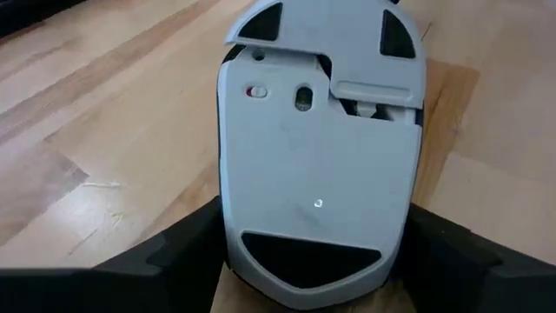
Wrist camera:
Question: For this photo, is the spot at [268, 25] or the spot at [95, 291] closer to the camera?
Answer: The spot at [95, 291].

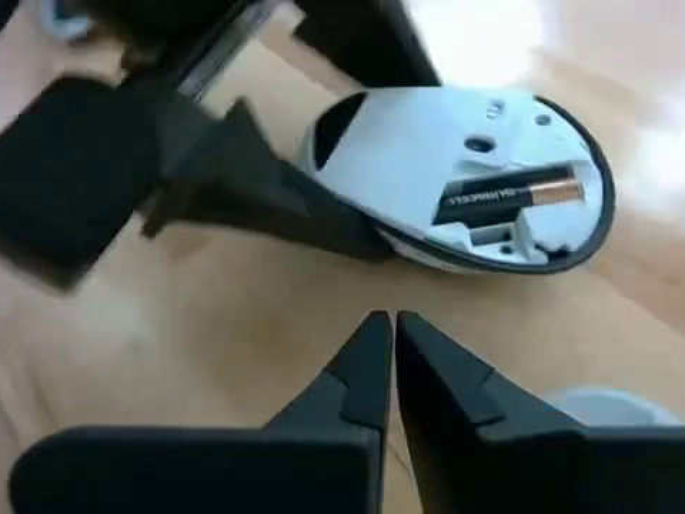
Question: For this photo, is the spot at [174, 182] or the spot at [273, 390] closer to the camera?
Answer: The spot at [174, 182].

